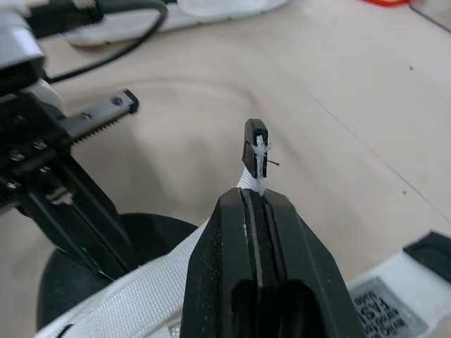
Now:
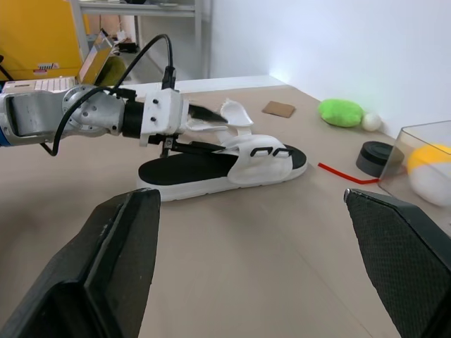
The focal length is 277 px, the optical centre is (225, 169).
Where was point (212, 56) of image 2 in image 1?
out of view
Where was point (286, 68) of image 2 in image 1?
out of view
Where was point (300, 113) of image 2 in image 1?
out of view
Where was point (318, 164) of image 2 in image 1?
out of view
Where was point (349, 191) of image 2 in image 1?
on the gripper
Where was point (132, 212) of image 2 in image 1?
on the gripper
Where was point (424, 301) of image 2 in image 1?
on the gripper
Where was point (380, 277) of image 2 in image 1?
on the gripper
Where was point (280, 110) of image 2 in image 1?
out of view
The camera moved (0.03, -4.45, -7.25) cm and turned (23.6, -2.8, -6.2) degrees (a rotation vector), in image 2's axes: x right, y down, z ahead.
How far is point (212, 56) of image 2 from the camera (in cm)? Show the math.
Match in image 1: out of view, so can't triangulate
Estimated depth ≈ 127.9 cm
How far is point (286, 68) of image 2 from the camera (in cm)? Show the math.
Match in image 1: out of view, so can't triangulate
Estimated depth ≈ 82.4 cm
